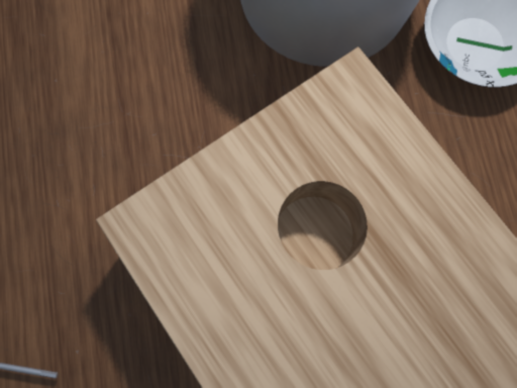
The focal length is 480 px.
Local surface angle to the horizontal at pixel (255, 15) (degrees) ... 86
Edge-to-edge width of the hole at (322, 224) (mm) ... 47
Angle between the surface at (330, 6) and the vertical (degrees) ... 1
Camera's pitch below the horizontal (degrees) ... 77
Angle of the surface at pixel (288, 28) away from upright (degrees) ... 3
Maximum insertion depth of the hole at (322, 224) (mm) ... 39
